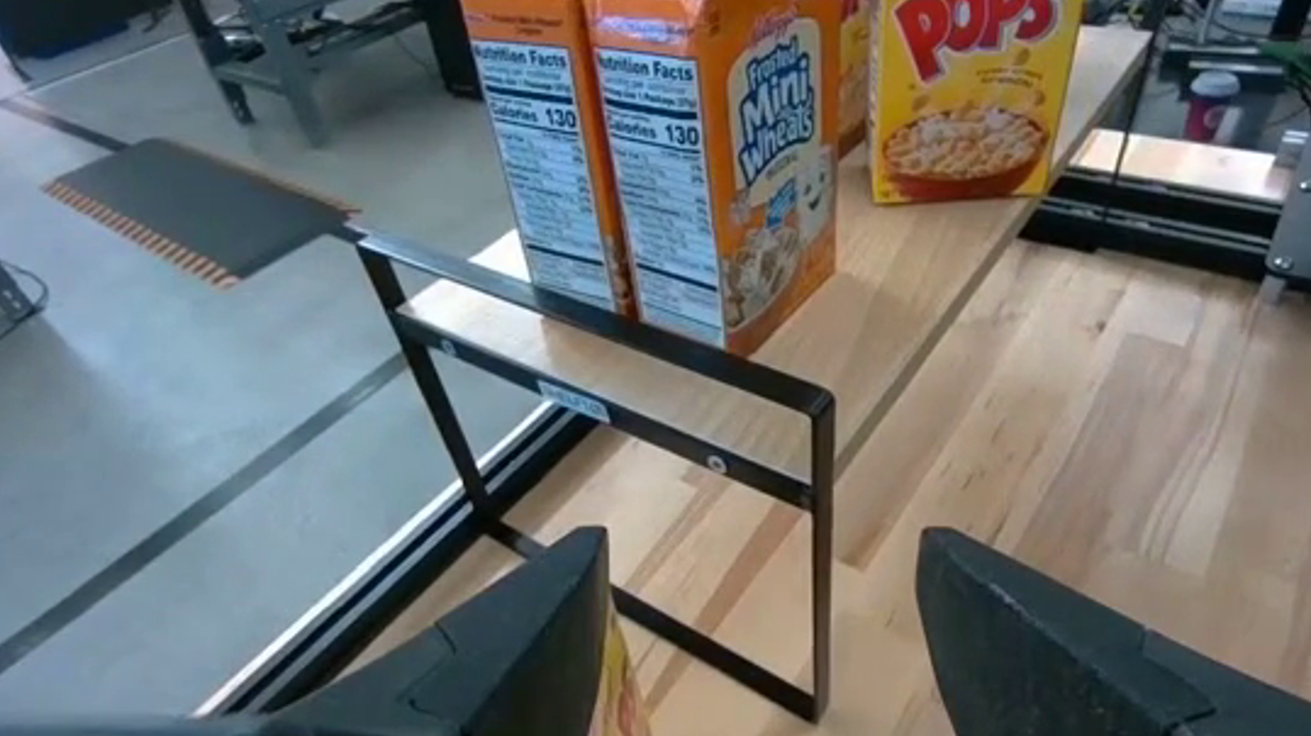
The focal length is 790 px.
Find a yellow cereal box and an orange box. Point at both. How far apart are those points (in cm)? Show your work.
Yellow cereal box: pixel (975, 40), depth ≈ 29.6 cm
Orange box: pixel (564, 152), depth ≈ 24.6 cm
Difference in the image plane ≈ 15.8 cm
Depth difference = 29.6 - 24.6 = 5.0 cm
Distance = √(difference in the image plane² + depth difference²) = √(15.8² + 5.0²) = 16.6 cm
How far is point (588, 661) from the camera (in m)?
0.09
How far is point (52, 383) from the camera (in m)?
2.10
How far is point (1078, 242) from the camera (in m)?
0.56
